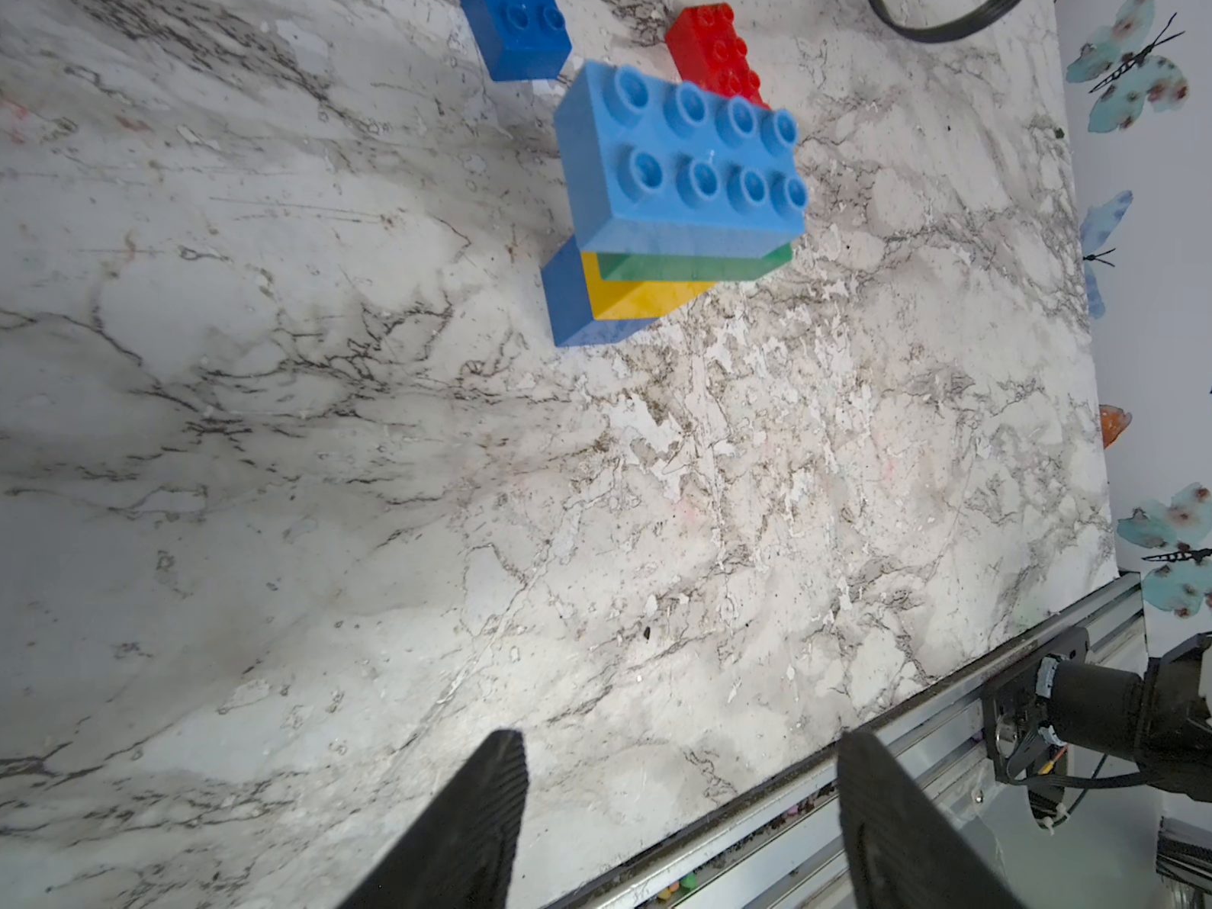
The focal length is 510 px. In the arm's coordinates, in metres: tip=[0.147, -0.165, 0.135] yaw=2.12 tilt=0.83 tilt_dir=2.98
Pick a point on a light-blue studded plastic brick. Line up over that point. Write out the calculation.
Light-blue studded plastic brick: pixel (683, 179)
Going straight down, the gripper lands at: (485, 636)
Error right in the image ≈ 0.006 m
Error up in the image ≈ 0.113 m
Image right, in the arm's axes = (cos(yaw), sin(yaw)) = (cos(2.12), sin(2.12)) = (-0.522, 0.853)
Image up, in the arm's axes = (-sin(yaw), cos(yaw)) = (-0.853, -0.522)
Move = error right · image right + error up · image up = 0.006 · (-0.522, 0.853) + 0.113 · (-0.853, -0.522) = (-0.100, -0.054) m
New position = tip + move = (0.147, -0.165) + (-0.100, -0.054) = (0.047, -0.219) m
Distance to move = √((-0.100)² + (-0.054)²) = 0.114 m
Lined up before the move (within 0.02 m)? 0.114 ≥ 0.02, so no
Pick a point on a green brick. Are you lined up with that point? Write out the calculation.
Green brick: pixel (627, 268)
Going straight down, the gripper lands at: (485, 636)
Error right in the image ≈ 0.010 m
Error up in the image ≈ 0.106 m
Image right, in the arm's axes = (cos(yaw), sin(yaw)) = (cos(2.12), sin(2.12)) = (-0.522, 0.853)
Image up, in the arm's axes = (-sin(yaw), cos(yaw)) = (-0.853, -0.522)
Move = error right · image right + error up · image up = 0.010 · (-0.522, 0.853) + 0.106 · (-0.853, -0.522) = (-0.096, -0.047) m
New position = tip + move = (0.147, -0.165) + (-0.096, -0.047) = (0.051, -0.212) m
Distance to move = √((-0.096)² + (-0.047)²) = 0.107 m
Lined up (within 0.02 m)? 0.107 ≥ 0.02, so no
